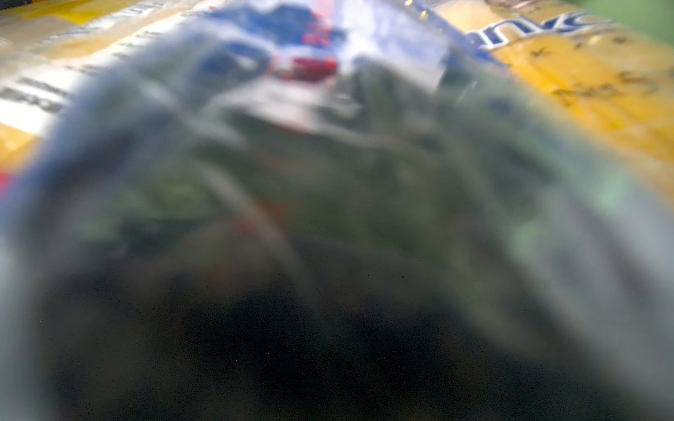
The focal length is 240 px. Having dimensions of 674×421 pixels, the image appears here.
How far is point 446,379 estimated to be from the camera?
88mm

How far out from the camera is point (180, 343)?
0.095 m

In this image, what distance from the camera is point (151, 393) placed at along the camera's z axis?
0.063 m

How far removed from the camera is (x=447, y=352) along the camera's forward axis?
0.087 meters

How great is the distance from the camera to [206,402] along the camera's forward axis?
0.085 meters

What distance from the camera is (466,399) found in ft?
0.264

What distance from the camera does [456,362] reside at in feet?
0.265

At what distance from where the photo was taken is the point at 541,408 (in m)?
0.105
